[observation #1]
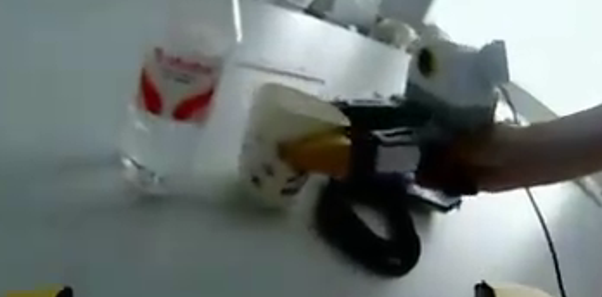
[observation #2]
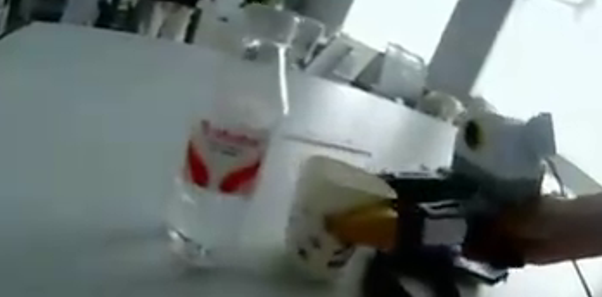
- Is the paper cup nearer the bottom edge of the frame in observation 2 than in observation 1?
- Yes
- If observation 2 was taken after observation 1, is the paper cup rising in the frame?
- No
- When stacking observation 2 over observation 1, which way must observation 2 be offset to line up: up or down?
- Up
